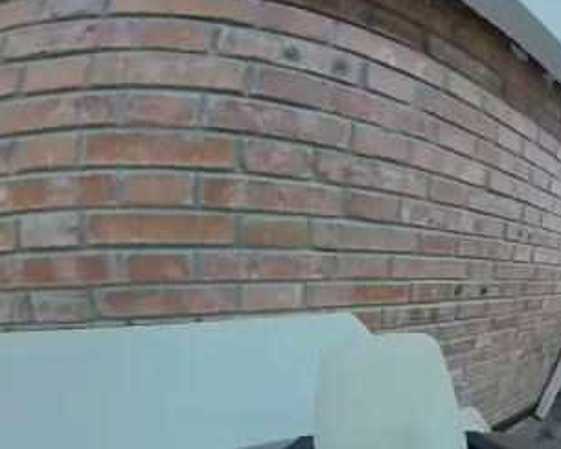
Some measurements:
Along the camera's viewing axis, the spot at 477,287 is 60 cm out.
Comparing how far the spot at 405,370 and the spot at 160,405 are from the camera, the nearer is the spot at 405,370.
From the spot at 471,330 to the spot at 462,243 it is 28 cm.
The spot at 401,241 and the spot at 160,405 are 50 cm apart.
The z-distance from the camera to the spot at 462,243 is 57 cm.
The spot at 471,330 has a depth from the camera of 61 cm.
The spot at 401,241 lies at roughly 54 cm from the camera.
Relative to the camera, the spot at 151,374 sits at a depth of 35 cm.
